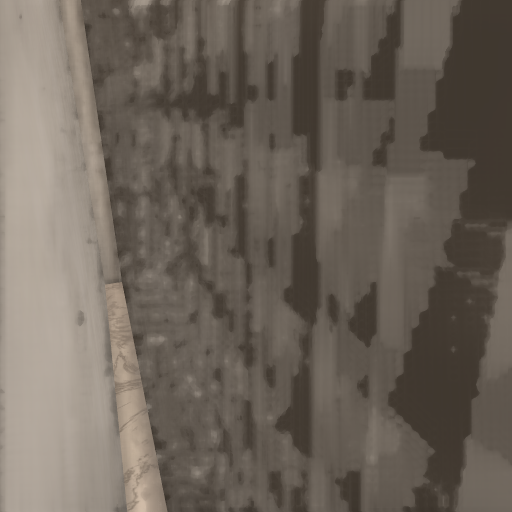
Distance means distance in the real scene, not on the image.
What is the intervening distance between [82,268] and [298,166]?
0.808 m

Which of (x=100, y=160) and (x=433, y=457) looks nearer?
(x=433, y=457)

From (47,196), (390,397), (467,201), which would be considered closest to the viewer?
(467,201)

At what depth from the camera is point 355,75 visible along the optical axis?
7.3cm

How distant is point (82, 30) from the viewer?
2.099m

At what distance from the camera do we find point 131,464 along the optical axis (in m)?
1.253

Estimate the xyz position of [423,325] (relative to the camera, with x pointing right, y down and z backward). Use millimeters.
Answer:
(27, 11, -66)

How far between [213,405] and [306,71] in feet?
0.685

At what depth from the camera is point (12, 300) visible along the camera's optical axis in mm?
234

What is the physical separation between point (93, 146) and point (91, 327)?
1732 mm

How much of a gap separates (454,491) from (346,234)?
0.047 m

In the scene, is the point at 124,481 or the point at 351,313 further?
the point at 124,481

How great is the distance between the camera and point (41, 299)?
0.324m

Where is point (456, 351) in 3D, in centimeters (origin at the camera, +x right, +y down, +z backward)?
(2.9, 1.4, -6.0)

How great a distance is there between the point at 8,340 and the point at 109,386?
1.063 meters

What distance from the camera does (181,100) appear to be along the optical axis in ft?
0.692

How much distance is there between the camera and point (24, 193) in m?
0.321

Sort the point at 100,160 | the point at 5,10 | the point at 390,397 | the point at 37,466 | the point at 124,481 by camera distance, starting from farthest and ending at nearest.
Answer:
the point at 100,160 > the point at 124,481 > the point at 5,10 > the point at 37,466 > the point at 390,397

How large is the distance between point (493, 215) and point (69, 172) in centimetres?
93.9

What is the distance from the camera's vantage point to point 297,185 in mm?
101

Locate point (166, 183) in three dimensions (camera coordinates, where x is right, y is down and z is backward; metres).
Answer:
(-0.064, -0.052, -0.298)

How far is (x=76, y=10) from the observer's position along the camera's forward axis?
6.772 ft

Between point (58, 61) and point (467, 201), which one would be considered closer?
point (467, 201)
